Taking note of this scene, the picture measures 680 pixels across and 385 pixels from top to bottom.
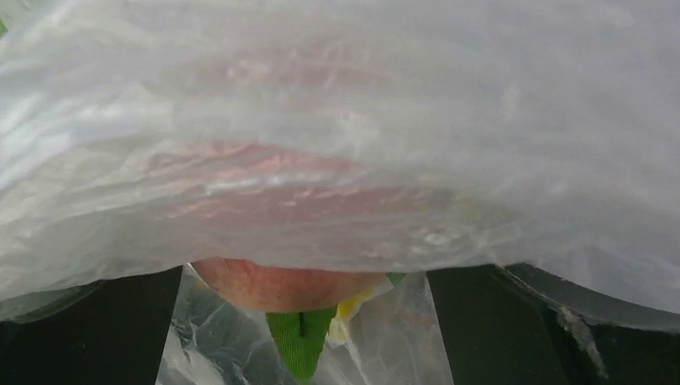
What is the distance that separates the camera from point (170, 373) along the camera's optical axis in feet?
0.626

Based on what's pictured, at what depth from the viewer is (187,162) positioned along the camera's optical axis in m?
0.092

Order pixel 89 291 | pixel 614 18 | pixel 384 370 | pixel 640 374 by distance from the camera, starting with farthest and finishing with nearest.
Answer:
pixel 384 370, pixel 614 18, pixel 89 291, pixel 640 374

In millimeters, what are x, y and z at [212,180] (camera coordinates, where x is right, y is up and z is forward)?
(-27, 3, 92)

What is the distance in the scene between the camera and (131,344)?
4.02 inches

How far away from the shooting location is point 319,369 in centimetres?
17.8

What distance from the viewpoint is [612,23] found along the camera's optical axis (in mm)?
151

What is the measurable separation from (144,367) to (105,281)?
3.3 cm

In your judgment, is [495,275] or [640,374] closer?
[640,374]

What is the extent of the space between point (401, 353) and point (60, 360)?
124 millimetres

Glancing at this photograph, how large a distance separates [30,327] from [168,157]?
0.133 feet

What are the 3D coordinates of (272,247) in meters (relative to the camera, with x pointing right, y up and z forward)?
(-0.016, -0.012, 0.102)

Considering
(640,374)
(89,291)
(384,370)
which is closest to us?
(640,374)

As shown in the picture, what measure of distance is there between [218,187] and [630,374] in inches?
2.94

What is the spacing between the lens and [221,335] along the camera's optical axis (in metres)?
0.186

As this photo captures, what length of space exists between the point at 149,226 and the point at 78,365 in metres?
0.031

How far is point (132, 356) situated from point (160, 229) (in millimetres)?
32

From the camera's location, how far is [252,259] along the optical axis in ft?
0.342

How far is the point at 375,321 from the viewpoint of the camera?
0.171 meters

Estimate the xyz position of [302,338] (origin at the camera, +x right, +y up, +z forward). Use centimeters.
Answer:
(-1.1, -4.2, 13.0)

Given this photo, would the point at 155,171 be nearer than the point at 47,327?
No

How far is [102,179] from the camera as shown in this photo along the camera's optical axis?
0.302 ft
